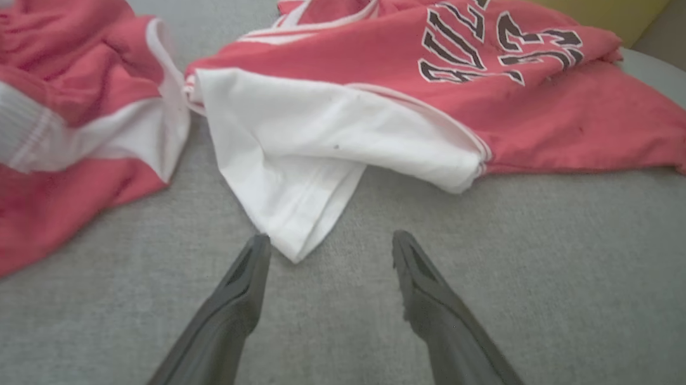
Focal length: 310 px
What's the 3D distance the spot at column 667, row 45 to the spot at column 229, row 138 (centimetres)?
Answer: Around 92.8 centimetres, point to point.
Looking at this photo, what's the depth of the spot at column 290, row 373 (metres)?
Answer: Somewhere near 0.107 metres.
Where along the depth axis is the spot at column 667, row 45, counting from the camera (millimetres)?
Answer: It's roughly 646 millimetres from the lens.
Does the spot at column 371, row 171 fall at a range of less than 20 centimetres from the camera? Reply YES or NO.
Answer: YES.
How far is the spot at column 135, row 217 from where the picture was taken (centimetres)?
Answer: Roughly 12.4 centimetres from the viewpoint.
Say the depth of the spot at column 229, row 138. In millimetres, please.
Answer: It's 137 millimetres away.
